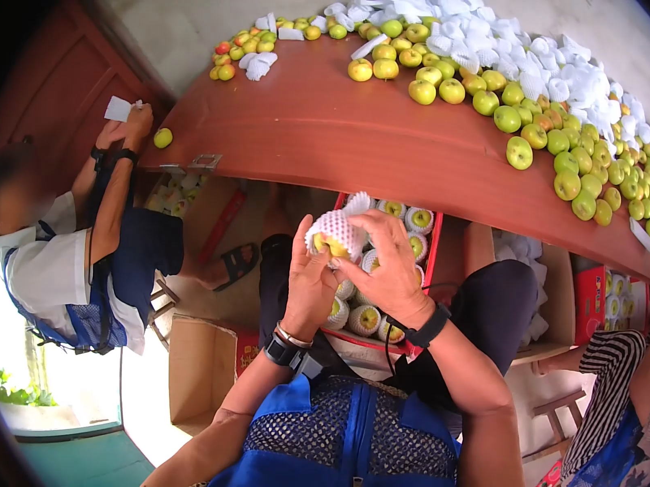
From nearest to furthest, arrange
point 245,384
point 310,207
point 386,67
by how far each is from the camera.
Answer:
point 245,384, point 386,67, point 310,207

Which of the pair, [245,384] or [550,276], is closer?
[245,384]

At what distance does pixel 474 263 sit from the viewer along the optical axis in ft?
1.875

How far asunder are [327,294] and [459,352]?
188 mm

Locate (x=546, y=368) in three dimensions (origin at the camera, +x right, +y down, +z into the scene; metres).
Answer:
(0.740, 0.423, 0.509)

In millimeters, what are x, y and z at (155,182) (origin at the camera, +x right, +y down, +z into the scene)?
(-665, -240, 789)

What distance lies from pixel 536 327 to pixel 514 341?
469 mm

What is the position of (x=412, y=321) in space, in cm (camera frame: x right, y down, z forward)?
(10.1, 9.1, 27.0)

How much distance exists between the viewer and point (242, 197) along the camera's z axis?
0.960 m

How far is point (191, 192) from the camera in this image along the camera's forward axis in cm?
77.0

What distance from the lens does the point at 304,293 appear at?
0.296 meters

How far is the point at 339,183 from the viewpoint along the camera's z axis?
462 mm

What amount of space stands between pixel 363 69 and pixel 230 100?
40.3cm

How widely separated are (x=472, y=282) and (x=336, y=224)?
0.231 m

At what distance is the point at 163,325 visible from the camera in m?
0.905

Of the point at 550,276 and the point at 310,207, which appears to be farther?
the point at 310,207

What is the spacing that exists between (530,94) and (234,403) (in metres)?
0.870

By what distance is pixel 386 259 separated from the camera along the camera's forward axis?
0.830 ft

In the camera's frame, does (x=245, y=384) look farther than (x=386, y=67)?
No

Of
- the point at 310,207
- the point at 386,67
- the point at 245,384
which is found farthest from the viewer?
the point at 310,207

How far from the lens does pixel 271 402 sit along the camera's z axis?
25.9 centimetres

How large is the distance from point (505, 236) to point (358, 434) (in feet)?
2.396

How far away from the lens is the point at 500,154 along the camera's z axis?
1.339 feet
